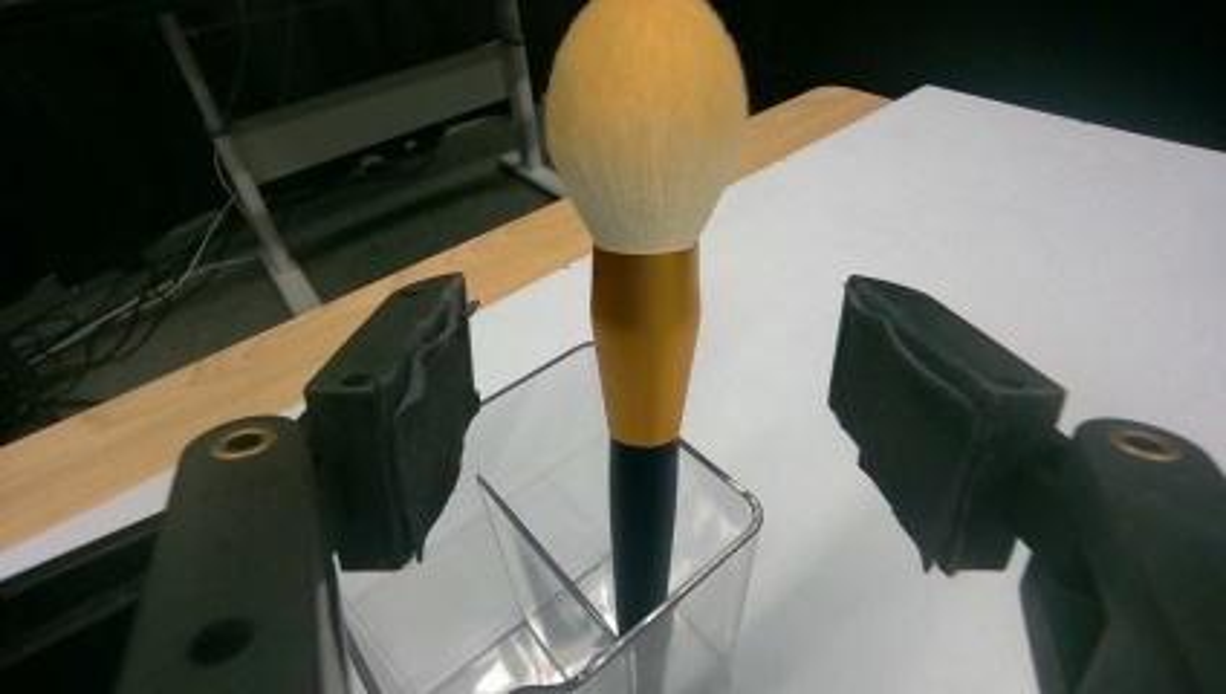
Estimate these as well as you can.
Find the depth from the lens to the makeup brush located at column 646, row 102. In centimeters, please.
11.0 cm or so.
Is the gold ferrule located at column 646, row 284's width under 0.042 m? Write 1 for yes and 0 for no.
1
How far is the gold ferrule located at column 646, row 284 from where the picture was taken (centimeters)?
Somewhere near 12.7 cm.
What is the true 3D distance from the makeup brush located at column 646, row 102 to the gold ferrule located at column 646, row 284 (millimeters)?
Estimated: 35 mm.
